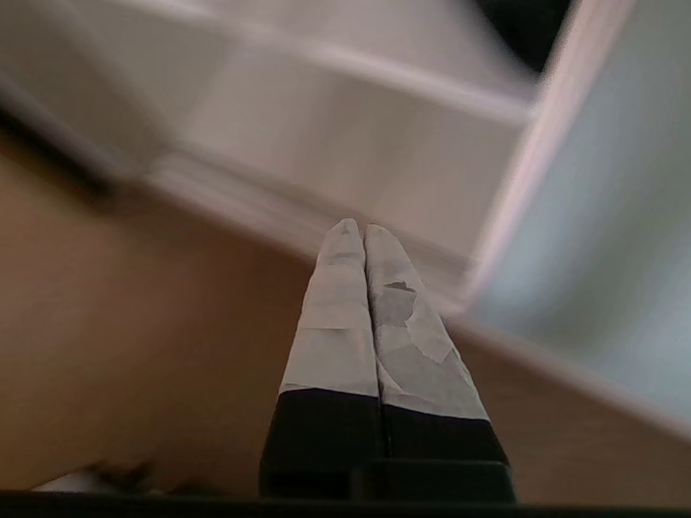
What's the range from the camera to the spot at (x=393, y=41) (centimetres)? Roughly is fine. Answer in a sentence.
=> Its depth is about 43 cm.
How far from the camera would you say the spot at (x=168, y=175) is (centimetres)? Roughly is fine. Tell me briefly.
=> Roughly 98 cm from the viewpoint.
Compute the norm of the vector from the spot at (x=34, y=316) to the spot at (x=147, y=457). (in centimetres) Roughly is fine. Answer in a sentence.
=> The distance is about 43 cm.
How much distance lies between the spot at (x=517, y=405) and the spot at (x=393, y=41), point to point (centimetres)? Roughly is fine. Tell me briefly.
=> Around 64 cm, point to point.
